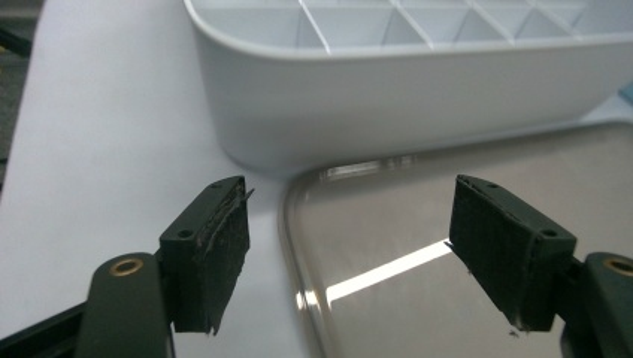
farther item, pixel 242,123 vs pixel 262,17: pixel 262,17
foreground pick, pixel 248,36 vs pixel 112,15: pixel 248,36
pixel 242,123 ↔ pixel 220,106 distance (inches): 0.5
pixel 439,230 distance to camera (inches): 6.8
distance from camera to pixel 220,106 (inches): 5.6
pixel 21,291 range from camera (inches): 4.9
